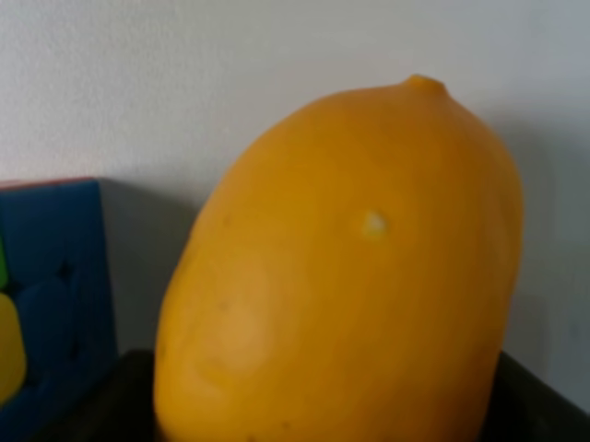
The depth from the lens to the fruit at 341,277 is 77 millimeters.
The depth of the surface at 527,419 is 92 millimeters.
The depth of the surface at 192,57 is 142 millimeters.
